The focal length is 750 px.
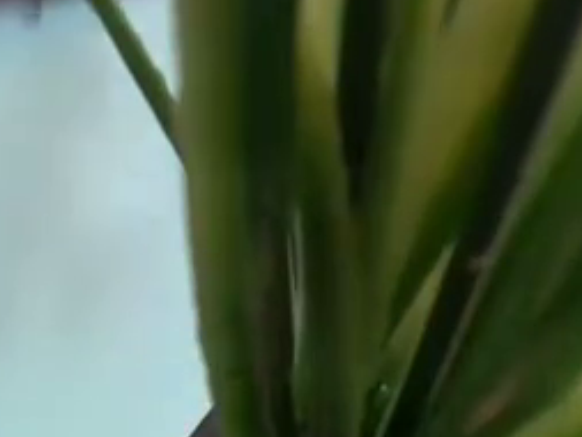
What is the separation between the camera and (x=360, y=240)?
7.1cm

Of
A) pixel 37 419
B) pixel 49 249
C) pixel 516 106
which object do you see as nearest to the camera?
pixel 516 106

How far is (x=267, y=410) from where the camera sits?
0.072 meters

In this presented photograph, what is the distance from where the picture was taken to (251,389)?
72 millimetres

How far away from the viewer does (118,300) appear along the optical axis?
0.529 m

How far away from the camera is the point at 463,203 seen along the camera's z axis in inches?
2.74

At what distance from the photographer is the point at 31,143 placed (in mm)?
634

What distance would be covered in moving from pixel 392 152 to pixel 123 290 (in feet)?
1.596

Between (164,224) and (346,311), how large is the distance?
517 millimetres

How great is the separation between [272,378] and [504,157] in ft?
0.097

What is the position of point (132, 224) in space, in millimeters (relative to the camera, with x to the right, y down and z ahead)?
(-125, 5, 577)

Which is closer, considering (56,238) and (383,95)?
(383,95)

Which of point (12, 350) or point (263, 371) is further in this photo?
point (12, 350)

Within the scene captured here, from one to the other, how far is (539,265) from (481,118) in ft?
0.046

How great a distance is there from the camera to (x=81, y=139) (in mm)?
639

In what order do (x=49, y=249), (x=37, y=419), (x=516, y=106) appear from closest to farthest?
(x=516, y=106)
(x=37, y=419)
(x=49, y=249)

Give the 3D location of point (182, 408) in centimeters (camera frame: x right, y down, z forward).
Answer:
(-7.0, 12.3, 47.2)

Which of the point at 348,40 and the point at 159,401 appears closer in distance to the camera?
the point at 348,40

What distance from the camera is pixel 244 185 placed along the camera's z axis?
0.066 m

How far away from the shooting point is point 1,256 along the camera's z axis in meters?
0.552

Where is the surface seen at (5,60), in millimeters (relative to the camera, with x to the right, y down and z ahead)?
(-276, -152, 710)
